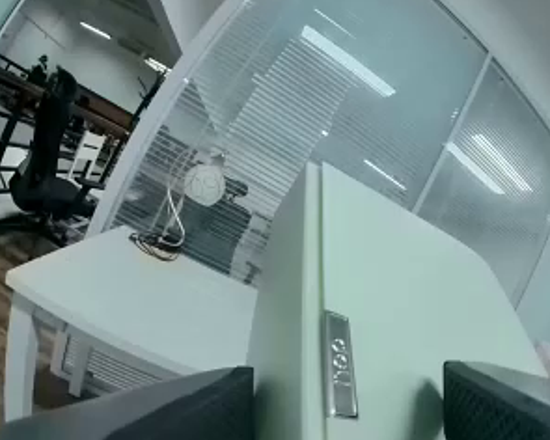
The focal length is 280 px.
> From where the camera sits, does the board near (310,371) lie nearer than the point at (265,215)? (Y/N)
Y
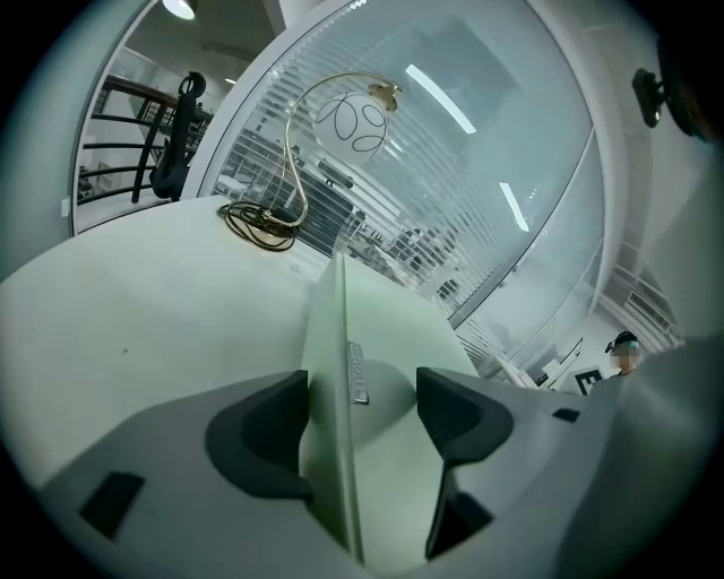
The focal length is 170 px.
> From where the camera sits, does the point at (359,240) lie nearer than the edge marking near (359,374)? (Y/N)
N
